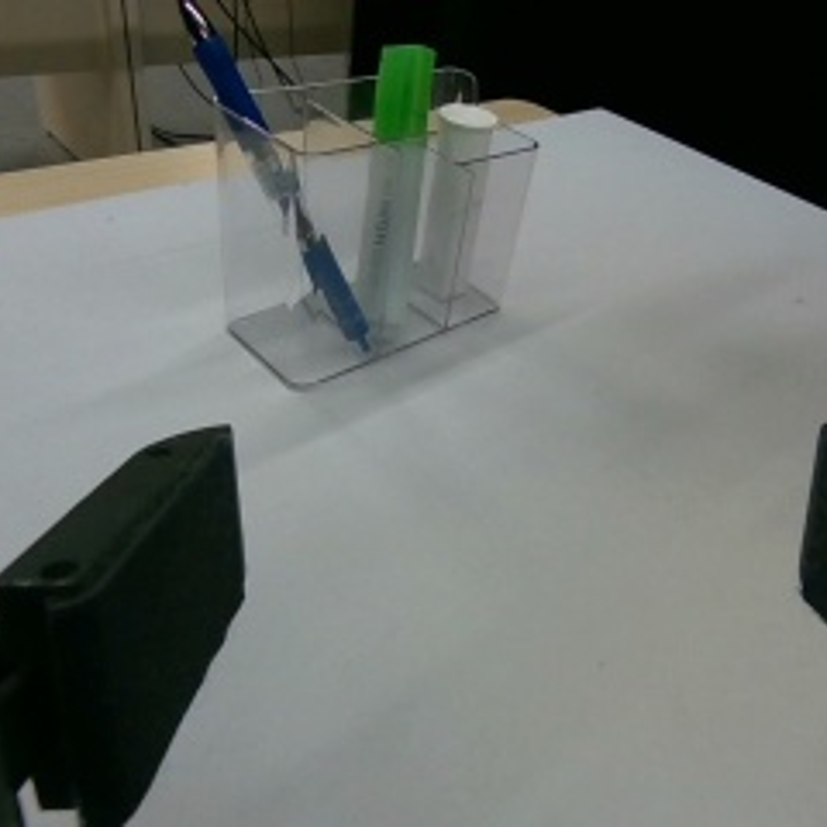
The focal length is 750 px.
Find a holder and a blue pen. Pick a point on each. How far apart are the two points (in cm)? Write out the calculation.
Holder: pixel (325, 191), depth: about 25.9 cm
Blue pen: pixel (208, 46), depth: about 26.3 cm
Offset across the image: about 6.8 cm
Depth offset = 26.3 - 25.9 = 0.4 cm
Straight-line distance = sqrt(offset across the image^2 + depth offset^2) = sqrt(6.8^2 + 0.4^2) = 6.8 cm
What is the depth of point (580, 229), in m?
0.475
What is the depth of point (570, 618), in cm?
24.6
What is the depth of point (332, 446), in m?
0.290
